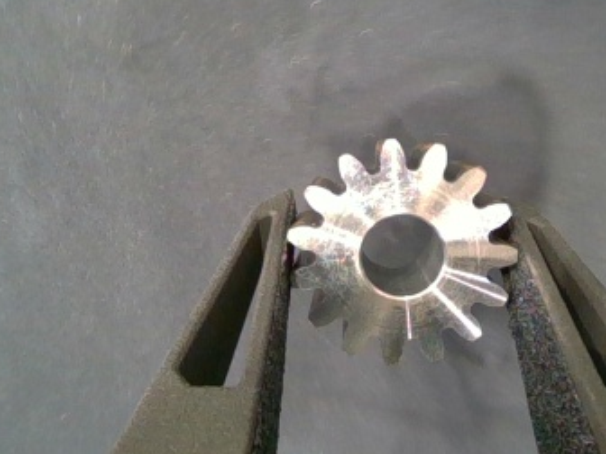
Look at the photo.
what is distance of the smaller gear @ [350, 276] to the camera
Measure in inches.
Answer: 4.1 inches
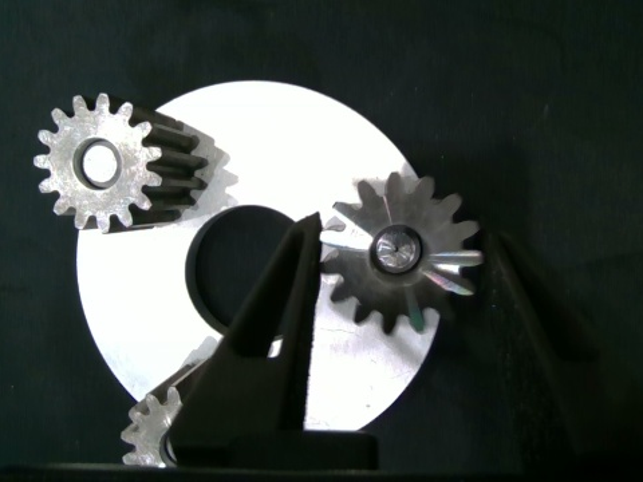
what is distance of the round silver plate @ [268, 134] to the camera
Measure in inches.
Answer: 6.2 inches
